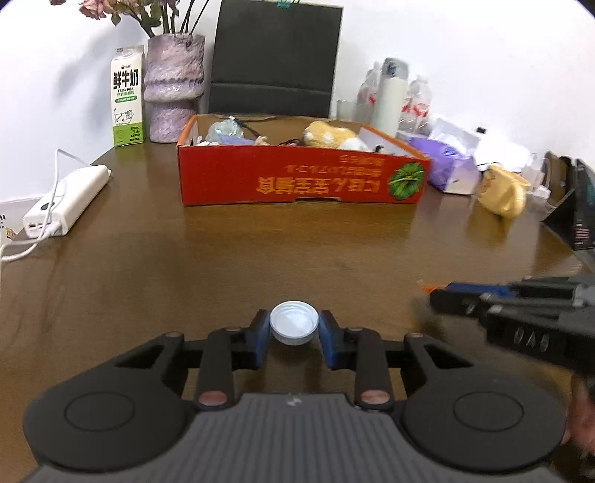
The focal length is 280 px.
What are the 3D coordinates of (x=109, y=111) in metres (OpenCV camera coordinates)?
(-0.473, -0.349, 0.522)

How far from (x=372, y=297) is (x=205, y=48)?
1.999 ft

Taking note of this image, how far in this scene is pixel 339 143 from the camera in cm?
45.2

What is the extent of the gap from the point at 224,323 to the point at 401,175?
0.28m

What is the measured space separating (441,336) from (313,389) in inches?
4.18

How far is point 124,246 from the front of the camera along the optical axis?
22.5cm

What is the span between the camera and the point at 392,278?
0.23m

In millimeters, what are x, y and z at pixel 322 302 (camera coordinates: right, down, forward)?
(19, 39, 199)

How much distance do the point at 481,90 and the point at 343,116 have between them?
0.51 m

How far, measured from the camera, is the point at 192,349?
90 mm

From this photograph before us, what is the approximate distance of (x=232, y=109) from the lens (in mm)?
501

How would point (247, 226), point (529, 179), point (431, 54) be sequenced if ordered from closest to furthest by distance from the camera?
point (247, 226) < point (431, 54) < point (529, 179)

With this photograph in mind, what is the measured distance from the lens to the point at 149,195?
31.2cm

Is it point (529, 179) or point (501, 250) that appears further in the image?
point (529, 179)

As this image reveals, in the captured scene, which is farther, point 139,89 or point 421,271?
point 139,89

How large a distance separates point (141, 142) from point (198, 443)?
2.068ft

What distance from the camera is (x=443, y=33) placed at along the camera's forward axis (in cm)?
50.9

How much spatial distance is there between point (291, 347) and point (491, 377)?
0.12m

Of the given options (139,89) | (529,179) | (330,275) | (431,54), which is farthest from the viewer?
(529,179)

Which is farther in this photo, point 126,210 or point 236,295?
point 126,210

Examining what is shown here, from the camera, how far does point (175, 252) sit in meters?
0.23

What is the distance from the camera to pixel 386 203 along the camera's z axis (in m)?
0.36

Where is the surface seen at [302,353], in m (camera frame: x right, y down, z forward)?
(0.004, 0.063, 0.161)
